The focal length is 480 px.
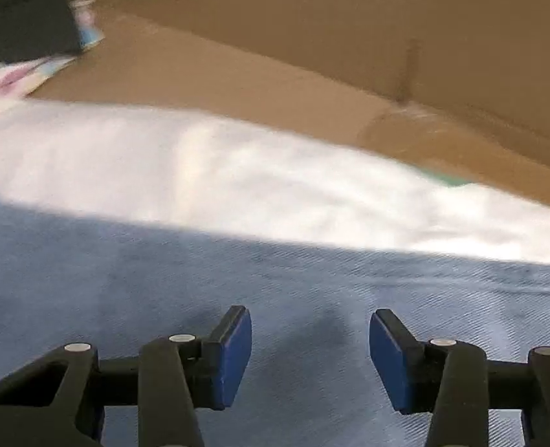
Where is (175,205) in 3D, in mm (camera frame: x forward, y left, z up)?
(225, 47, 8)

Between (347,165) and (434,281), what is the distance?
0.268 ft

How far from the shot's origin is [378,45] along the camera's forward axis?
0.933 ft

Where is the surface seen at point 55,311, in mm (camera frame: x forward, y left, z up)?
(187, 94, -38)

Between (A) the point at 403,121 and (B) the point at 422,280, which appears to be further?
(A) the point at 403,121

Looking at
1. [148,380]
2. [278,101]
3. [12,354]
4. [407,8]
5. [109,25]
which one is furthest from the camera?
[109,25]

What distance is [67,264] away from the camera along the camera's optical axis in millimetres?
202

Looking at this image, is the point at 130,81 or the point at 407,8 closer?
the point at 407,8

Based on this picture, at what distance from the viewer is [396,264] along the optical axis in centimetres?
19.4

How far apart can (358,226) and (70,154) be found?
16.7 centimetres

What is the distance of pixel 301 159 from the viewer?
0.245 metres

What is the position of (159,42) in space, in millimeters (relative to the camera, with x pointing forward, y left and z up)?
(380, 101, 153)

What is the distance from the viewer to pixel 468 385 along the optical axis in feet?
0.247

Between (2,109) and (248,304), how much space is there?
244 millimetres

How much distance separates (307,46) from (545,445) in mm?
312

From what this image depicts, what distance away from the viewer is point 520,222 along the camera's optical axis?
0.209 meters

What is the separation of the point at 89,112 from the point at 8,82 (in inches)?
4.50

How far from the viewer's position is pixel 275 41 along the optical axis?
338 mm

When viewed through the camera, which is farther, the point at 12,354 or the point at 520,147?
the point at 520,147

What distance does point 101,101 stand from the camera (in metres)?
0.329

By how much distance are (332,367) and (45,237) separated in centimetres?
14.6

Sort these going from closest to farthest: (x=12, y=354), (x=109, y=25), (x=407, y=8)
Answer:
(x=12, y=354), (x=407, y=8), (x=109, y=25)

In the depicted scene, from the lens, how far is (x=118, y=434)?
0.141 meters
